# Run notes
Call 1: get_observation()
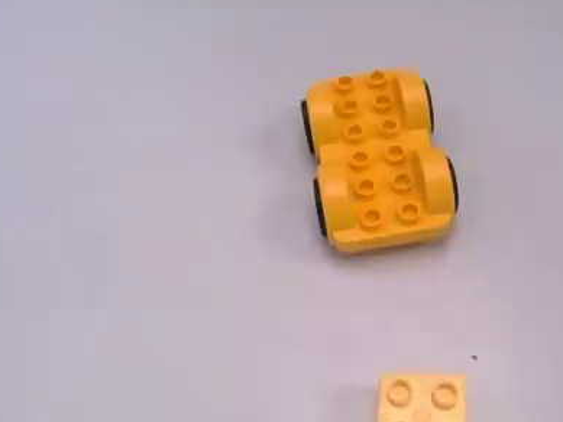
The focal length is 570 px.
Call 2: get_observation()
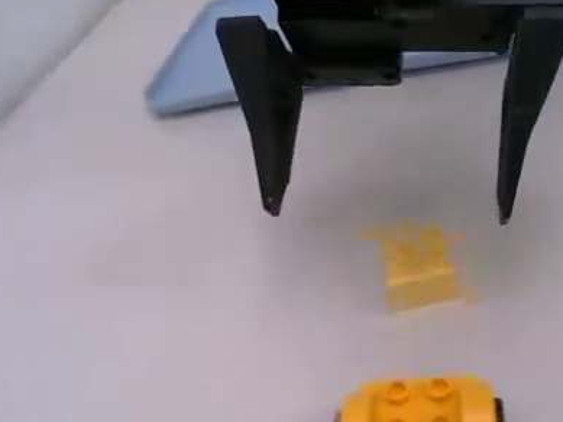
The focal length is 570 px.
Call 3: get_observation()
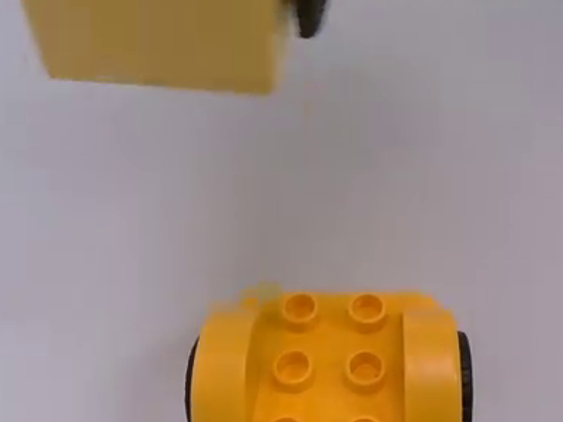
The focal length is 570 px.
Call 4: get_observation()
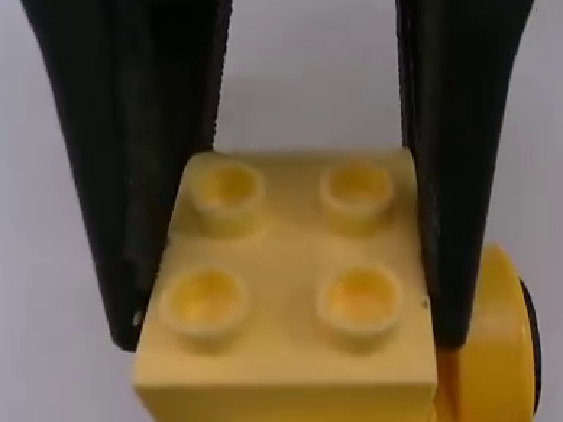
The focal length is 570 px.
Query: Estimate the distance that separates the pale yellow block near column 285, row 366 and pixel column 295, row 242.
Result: 0.7 inches
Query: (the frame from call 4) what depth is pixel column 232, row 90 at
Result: 7.2 inches
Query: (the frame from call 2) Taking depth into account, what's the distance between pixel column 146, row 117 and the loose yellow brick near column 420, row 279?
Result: 13.6 inches
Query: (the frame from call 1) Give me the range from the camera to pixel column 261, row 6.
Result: 14.2 inches
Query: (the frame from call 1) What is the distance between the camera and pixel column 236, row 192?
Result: 11.3 inches
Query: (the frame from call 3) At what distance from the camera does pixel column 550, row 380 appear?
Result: 5.4 inches
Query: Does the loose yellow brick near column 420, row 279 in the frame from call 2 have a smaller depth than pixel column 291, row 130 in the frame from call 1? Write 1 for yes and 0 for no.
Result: 1
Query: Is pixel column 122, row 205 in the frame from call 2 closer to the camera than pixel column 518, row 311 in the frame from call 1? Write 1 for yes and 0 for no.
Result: 0
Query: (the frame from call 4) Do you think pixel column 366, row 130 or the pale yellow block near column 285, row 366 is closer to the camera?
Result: the pale yellow block near column 285, row 366
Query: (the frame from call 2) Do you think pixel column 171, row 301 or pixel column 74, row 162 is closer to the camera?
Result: pixel column 171, row 301
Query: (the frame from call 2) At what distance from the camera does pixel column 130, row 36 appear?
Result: 28.5 inches
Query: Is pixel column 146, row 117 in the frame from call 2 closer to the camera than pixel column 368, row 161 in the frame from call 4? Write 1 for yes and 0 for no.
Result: 0
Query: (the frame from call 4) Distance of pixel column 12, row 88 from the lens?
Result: 7.7 inches
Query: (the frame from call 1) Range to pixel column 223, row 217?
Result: 11.0 inches
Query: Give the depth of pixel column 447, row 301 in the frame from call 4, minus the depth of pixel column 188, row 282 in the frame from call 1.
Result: -7.7 inches
